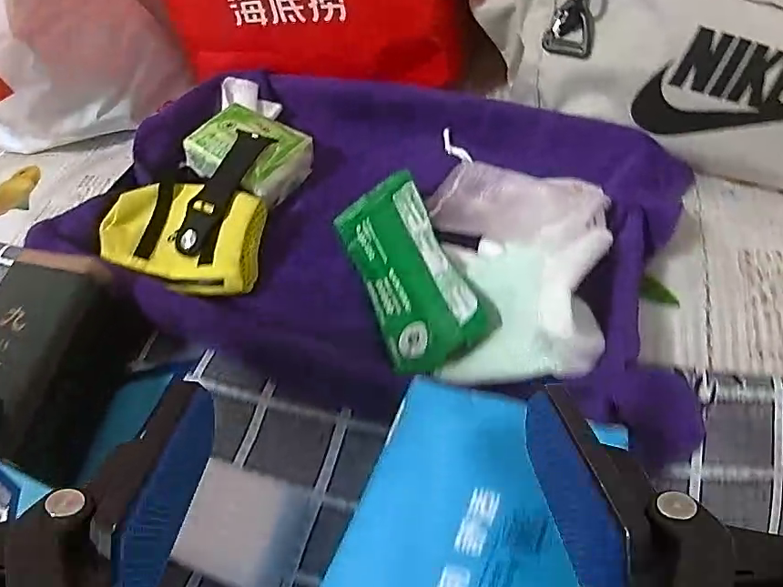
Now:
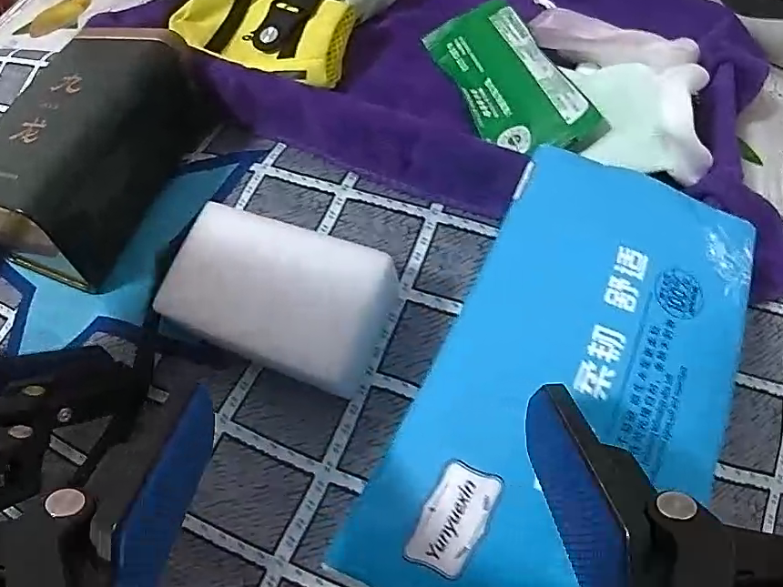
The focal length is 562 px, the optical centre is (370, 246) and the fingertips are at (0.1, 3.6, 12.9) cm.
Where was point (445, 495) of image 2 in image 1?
out of view
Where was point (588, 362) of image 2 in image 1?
out of view
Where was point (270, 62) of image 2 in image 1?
[192, 269]
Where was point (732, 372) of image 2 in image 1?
out of view
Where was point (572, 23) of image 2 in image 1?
[479, 184]
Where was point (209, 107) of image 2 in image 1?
[142, 321]
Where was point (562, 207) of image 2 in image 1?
[426, 452]
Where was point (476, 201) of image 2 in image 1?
[377, 409]
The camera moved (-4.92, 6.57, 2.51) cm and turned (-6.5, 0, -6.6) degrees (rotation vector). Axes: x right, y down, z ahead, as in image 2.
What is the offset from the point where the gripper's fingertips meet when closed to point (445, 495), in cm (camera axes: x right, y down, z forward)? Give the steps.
Match in image 1: out of view, so can't triangulate
Estimated depth ≈ 12.4 cm
Right of the camera ≈ 1.8 cm
Down from the camera ≈ 5.9 cm
Offset = (right, down, depth) − fingertips = (1.8, 5.9, 12.4) − (0.1, 3.6, 12.9) = (1.7, 2.3, -0.5) cm
Between the fingers? no
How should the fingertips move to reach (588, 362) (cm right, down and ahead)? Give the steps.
Match in image 1: out of view, so can't triangulate
Estimated depth ≈ 13.9 cm
Right of the camera ≈ 5.8 cm
Down from the camera ≈ 3.1 cm
Offset = (right, down, depth) − fingertips = (5.8, 3.1, 13.9) − (0.1, 3.6, 12.9) = (5.7, -0.5, 1.0) cm
Between the fingers? no
